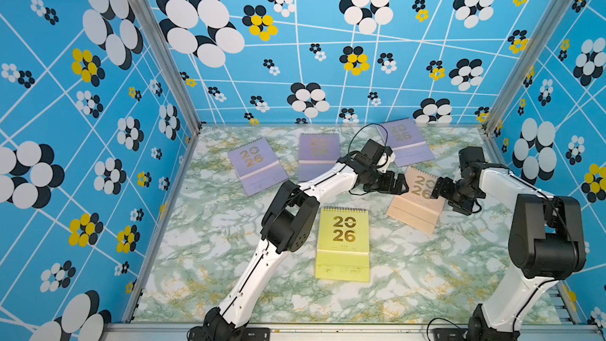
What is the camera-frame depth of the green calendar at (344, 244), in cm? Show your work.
Actual size ≈ 21.2 cm
Opposite edges: (342, 281), (345, 208)
Size in the image = √((345 − 342)² + (281 − 208)²) = 73 px
Focal length ≈ 310 px
Depth = focal length × actual size / size in the image = 310 × 21.2 / 73 = 90.0 cm
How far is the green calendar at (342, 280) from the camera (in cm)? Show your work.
Actual size ≈ 15.3 cm
Opposite edges: (315, 278), (370, 282)
Size in the image = √((370 − 315)² + (282 − 278)²) = 55 px
Depth = focal length × actual size / size in the image = 310 × 15.3 / 55 = 86.2 cm
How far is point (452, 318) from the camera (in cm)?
79.3
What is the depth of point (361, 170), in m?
0.79
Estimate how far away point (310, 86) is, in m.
1.14
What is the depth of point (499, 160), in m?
1.17
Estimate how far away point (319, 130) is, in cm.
121.7
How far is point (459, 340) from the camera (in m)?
0.75
